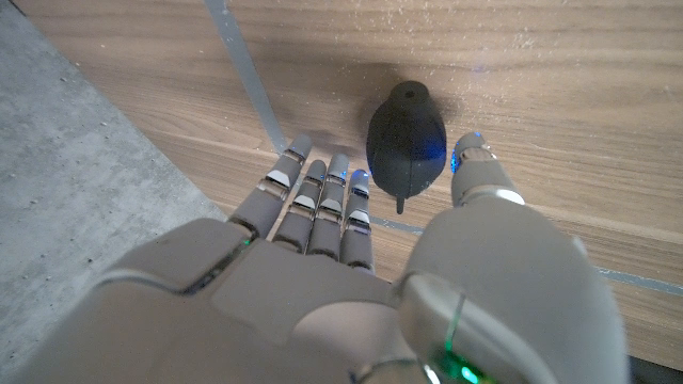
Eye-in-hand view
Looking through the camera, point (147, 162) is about 337 mm away.
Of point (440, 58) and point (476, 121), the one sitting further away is point (476, 121).
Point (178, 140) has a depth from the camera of 303 mm.
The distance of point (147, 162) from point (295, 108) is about 279 mm.
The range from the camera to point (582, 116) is 134 mm.
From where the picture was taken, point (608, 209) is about 178 mm away.
